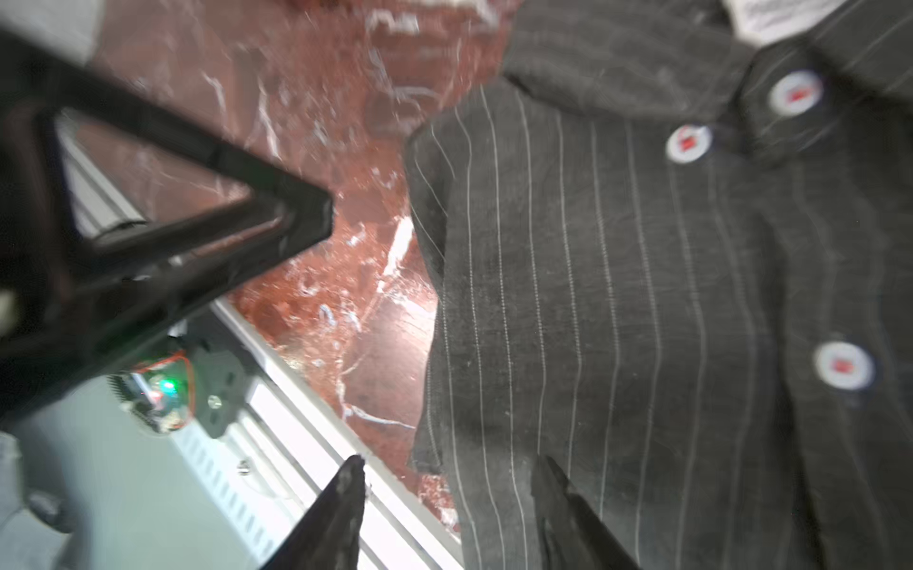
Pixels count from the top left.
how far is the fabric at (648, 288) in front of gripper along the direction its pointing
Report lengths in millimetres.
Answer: 30 mm or so.
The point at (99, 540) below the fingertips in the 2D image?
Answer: Yes.
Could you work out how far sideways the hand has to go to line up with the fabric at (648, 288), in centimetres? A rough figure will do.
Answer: Just about 7 cm right.
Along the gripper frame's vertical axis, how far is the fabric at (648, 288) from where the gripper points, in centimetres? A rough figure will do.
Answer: Shift 4 cm up.
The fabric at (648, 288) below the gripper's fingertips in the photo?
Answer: No.
